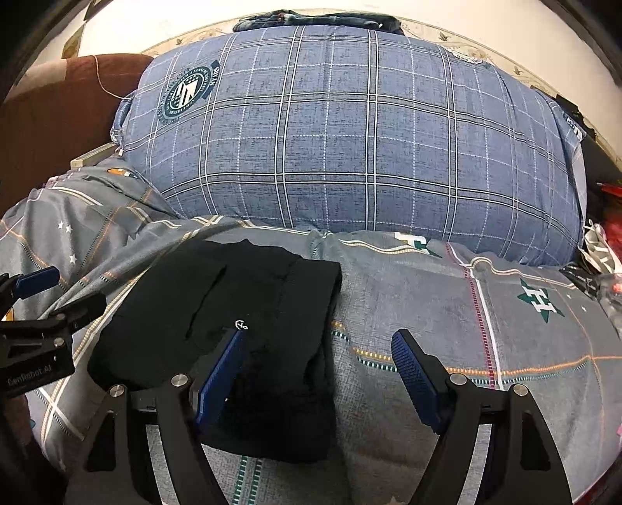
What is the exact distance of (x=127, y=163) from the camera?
386mm

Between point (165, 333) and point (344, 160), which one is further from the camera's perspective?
point (344, 160)

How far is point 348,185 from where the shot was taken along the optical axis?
0.38m

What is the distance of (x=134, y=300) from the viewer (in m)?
0.14

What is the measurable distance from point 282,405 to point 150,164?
1.759ft

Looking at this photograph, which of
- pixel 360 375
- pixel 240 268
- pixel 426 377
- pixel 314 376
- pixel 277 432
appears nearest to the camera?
pixel 426 377

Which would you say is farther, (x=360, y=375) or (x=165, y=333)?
(x=360, y=375)

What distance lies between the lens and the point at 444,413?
0.200ft

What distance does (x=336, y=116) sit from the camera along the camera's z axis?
35.0cm

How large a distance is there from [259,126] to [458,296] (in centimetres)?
41.3

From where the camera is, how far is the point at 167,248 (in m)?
0.30

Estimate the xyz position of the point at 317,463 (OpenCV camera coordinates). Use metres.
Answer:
(0.000, 0.122, 0.112)

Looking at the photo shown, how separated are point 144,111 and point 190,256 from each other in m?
0.49

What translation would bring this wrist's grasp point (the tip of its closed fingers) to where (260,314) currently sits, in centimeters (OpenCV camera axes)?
(-4.1, -0.3, 3.6)

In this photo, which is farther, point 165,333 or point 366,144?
point 366,144

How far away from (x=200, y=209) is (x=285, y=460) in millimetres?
456

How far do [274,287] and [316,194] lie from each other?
0.858 ft

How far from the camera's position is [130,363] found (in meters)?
0.11

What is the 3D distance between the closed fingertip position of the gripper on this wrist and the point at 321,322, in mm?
29

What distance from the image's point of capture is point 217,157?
384 mm

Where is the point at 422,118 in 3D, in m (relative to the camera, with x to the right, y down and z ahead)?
(0.186, -0.265, 0.334)

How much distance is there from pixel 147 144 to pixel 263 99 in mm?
285

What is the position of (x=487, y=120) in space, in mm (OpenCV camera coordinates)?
(335, -290, 313)

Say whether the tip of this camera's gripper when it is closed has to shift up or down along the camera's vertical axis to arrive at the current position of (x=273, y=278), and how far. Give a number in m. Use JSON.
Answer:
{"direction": "up", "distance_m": 0.028}

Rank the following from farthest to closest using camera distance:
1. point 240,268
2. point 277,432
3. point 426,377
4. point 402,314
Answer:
point 402,314 > point 240,268 > point 277,432 > point 426,377

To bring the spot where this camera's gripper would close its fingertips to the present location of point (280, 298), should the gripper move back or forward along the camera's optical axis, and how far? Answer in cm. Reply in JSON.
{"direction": "forward", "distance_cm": 4.3}

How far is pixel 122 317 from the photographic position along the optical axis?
0.13 m
